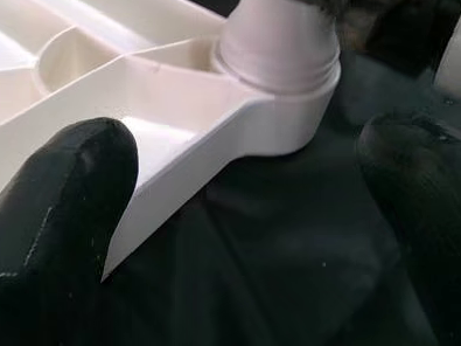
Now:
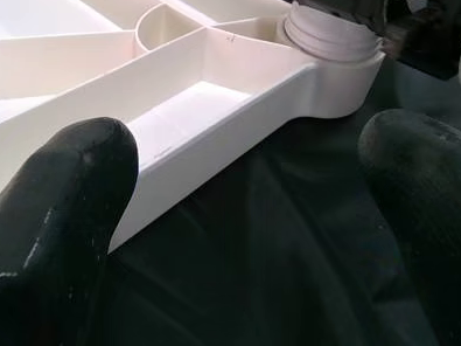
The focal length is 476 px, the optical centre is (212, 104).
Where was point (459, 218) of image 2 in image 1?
on the gripper
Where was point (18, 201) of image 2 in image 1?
on the gripper
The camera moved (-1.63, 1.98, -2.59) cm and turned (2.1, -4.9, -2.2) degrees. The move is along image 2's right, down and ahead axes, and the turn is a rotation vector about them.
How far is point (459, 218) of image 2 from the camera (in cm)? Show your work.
Same point in image 1: it moves with the camera, so can't triangulate
Depth ≈ 6.7 cm
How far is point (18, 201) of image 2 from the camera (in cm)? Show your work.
Same point in image 1: it moves with the camera, so can't triangulate
Depth ≈ 6.5 cm
